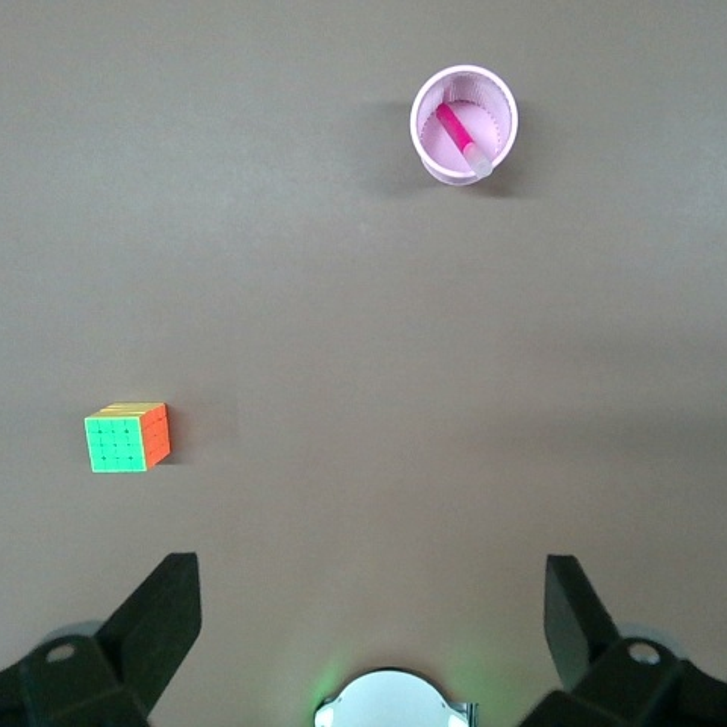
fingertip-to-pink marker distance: 15.8 inches
